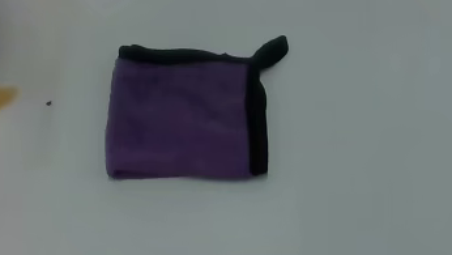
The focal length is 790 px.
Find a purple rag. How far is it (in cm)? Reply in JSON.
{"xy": [187, 114], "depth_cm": 57.1}
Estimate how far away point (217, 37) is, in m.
0.624
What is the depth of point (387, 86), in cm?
59.8
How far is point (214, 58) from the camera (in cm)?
60.4
